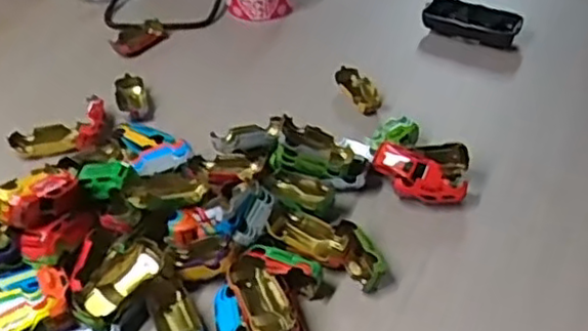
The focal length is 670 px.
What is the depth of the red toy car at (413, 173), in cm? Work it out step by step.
Edges: (371, 164), (468, 188)
Actual span ≈ 8.5 cm
Span in the image = √((468 − 371)² + (188 − 164)²) = 100 px
Distance from the camera = focal length × actual span ÷ span in the image = 670 × 8.5 ÷ 100 = 57.0 cm
